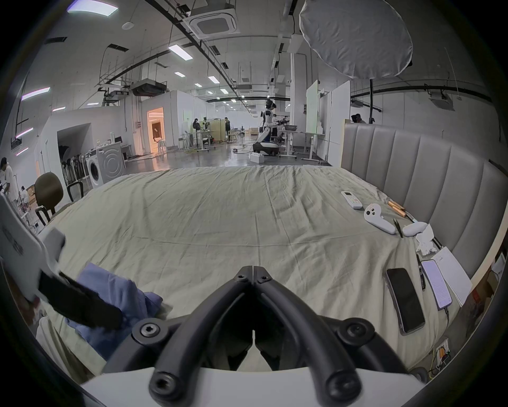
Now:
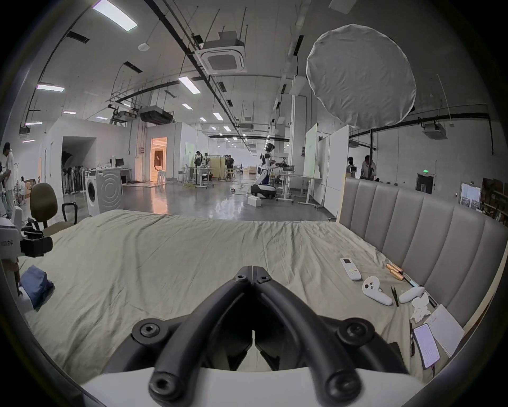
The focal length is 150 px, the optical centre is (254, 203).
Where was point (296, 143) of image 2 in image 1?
[297, 101]
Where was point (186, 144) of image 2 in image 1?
[183, 111]
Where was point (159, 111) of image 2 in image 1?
[151, 83]
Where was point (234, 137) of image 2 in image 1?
[233, 100]
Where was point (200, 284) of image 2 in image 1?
[204, 211]
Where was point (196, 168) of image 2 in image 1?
[196, 133]
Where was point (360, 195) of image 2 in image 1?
[359, 139]
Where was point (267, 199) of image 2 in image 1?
[270, 156]
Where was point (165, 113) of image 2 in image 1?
[158, 84]
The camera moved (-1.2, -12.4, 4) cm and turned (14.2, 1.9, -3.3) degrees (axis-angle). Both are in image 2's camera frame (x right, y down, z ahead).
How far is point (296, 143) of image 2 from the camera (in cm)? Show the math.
Match in image 1: (297, 101)
Lens distortion: too large to triangulate
Estimated depth ≈ 547.0 cm
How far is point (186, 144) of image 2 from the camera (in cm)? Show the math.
Match in image 1: (183, 111)
Lens distortion: too large to triangulate
Estimated depth ≈ 655.8 cm
